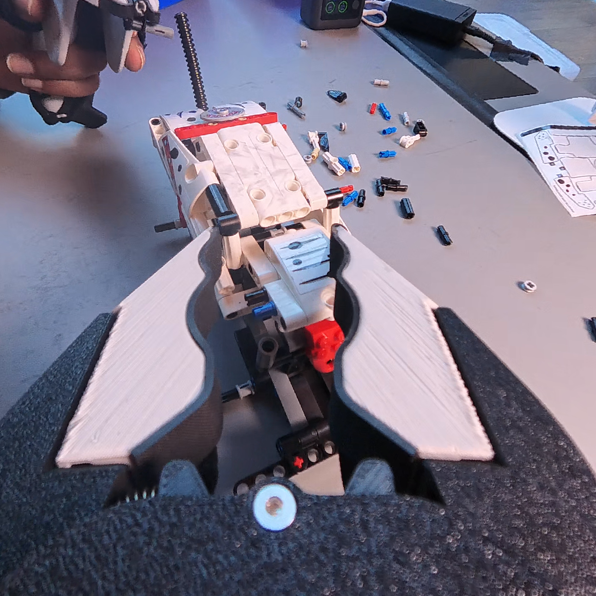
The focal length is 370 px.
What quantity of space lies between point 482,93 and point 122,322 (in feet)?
1.530

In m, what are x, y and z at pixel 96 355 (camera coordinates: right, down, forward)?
(-0.044, 0.012, 0.079)

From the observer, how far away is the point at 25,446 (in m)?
0.063

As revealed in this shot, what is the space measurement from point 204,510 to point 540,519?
0.159 ft

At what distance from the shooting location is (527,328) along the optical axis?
234mm

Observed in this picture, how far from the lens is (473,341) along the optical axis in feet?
0.288

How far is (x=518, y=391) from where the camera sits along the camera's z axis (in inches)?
3.05

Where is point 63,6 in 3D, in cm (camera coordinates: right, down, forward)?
(-11.8, -14.8, 16.9)

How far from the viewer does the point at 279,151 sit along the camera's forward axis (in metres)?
0.164

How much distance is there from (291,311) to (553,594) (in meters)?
0.099

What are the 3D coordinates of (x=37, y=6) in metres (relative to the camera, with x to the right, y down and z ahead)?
(-0.135, -0.151, 0.173)

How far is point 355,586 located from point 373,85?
44.1 cm

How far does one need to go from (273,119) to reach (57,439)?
0.161 m

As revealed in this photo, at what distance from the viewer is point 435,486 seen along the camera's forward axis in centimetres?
6.2

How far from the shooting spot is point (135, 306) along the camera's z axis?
0.303 ft

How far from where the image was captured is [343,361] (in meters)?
0.081

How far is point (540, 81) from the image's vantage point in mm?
441
